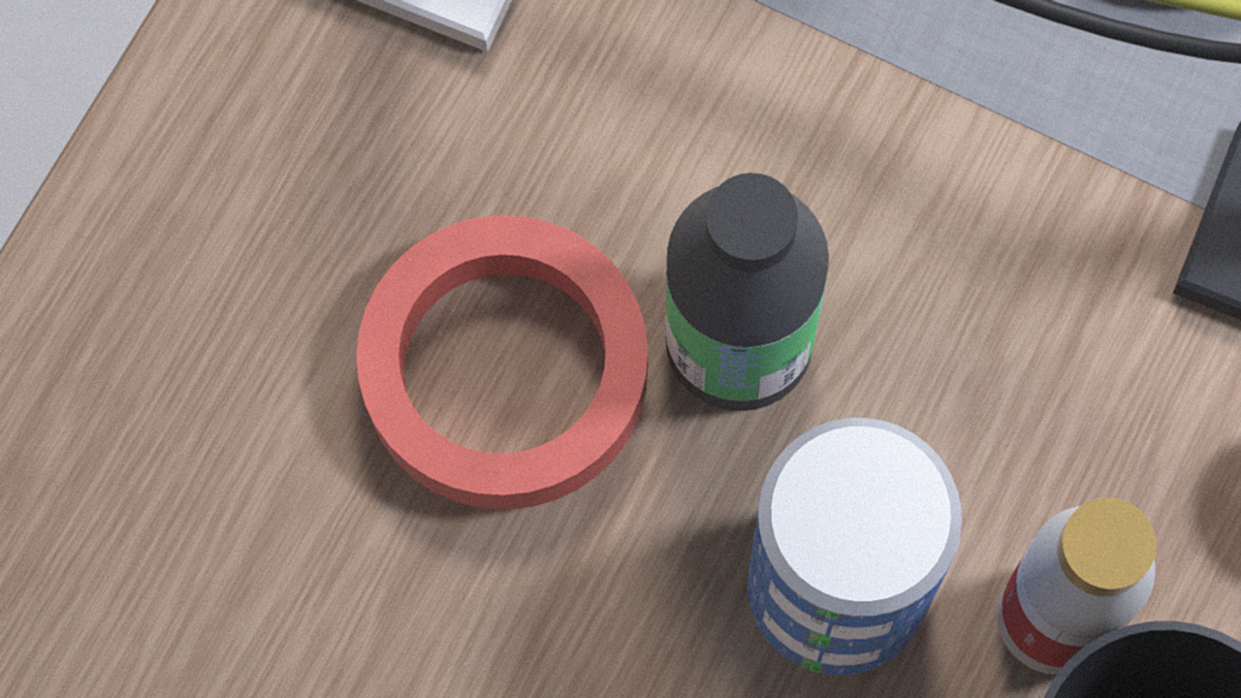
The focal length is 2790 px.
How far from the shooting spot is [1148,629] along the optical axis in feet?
3.015

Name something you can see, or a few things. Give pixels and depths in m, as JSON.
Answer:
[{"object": "bottle", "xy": [1077, 582], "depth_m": 0.897}]

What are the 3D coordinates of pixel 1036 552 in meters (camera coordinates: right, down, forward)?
(0.138, 0.068, 0.926)

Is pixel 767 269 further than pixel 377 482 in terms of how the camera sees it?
No

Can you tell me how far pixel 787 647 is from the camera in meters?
0.987

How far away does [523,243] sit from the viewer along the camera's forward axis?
103.2 centimetres

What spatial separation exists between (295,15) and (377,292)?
129 mm

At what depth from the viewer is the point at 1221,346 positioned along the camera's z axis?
3.419 ft

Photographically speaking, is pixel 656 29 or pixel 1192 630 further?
pixel 656 29

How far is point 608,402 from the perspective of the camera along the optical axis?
1.014 metres

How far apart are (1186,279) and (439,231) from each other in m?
0.278

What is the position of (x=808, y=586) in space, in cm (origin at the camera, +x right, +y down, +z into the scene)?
(6.0, 7.6, 89.5)

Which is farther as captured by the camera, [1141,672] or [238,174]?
[238,174]

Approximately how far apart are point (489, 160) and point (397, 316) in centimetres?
8.0

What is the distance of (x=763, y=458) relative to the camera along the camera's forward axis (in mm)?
1032

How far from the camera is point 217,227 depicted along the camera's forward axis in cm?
106.0

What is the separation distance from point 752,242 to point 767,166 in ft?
0.536

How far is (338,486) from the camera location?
3.383 feet
